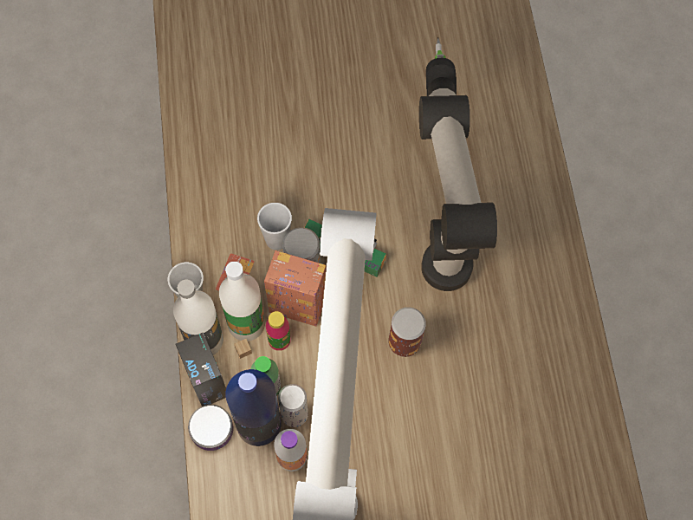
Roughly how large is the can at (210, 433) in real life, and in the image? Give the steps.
Actual size ≈ 8.7 cm
Edge pixels: (210, 405), (210, 450)
Apparent size = 450 - 405 = 45 px
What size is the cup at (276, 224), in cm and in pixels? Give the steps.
Actual size ≈ 8.0 cm
Edge pixels: (268, 203), (283, 240)
Apparent size = √((283 - 268)² + (240 - 203)²) = 40 px
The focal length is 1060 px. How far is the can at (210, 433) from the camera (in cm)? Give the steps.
Distance from the camera = focal length · actual size / apparent size = 1060 · 8.7 / 45 = 204.9 cm
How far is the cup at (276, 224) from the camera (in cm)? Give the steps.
Distance from the camera = focal length · actual size / apparent size = 1060 · 8.0 / 40 = 212.0 cm
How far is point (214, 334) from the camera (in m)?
2.045
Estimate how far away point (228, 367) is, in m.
2.128
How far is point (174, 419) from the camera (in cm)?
288.3
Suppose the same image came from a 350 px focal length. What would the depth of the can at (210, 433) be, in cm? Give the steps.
Distance from the camera = focal length · actual size / apparent size = 350 · 8.7 / 45 = 67.7 cm
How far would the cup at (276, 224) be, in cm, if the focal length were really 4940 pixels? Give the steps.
Distance from the camera = focal length · actual size / apparent size = 4940 · 8.0 / 40 = 988.0 cm
